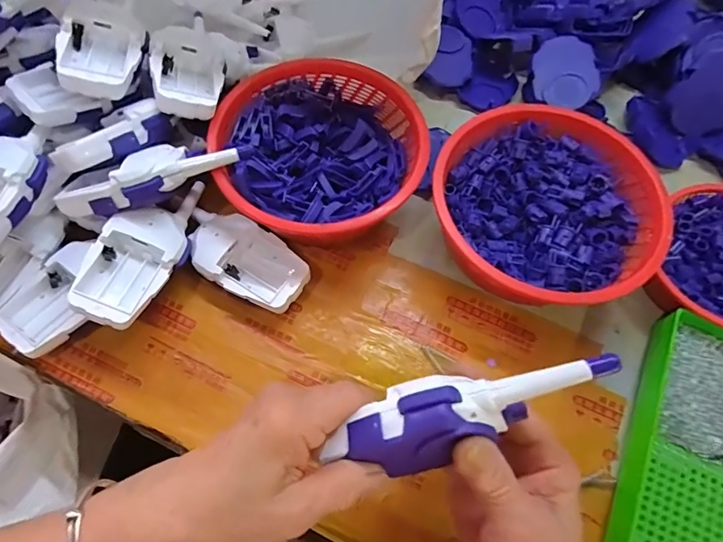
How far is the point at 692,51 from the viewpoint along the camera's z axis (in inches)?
19.51

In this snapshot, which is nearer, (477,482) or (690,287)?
(477,482)

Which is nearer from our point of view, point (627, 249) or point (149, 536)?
point (149, 536)

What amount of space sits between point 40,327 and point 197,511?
244 millimetres

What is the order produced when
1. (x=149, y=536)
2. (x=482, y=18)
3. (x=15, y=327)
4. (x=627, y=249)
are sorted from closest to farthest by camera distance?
(x=149, y=536), (x=15, y=327), (x=627, y=249), (x=482, y=18)

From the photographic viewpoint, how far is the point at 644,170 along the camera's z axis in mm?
398

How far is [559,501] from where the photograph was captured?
25.9 centimetres

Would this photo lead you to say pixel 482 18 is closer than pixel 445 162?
No

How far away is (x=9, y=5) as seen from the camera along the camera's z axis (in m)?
0.34

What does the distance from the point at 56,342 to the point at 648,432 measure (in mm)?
459

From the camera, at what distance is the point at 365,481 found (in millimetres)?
254

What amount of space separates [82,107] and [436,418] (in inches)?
14.85

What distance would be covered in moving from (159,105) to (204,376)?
0.760 ft

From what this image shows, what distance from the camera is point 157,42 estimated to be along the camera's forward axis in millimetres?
388

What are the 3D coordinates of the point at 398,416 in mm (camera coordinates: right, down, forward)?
(19, 77, 245)

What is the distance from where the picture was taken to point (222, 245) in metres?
0.39

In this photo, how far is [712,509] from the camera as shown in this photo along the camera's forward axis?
0.35 m

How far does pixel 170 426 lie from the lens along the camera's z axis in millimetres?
346

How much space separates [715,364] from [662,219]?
0.12m

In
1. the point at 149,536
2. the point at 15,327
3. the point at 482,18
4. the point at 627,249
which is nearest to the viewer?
the point at 149,536

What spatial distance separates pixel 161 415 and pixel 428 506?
215 millimetres

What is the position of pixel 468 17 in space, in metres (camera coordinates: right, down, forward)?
(0.123, -0.295, 0.543)

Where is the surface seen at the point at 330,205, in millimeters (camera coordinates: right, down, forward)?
(-27, -55, 382)
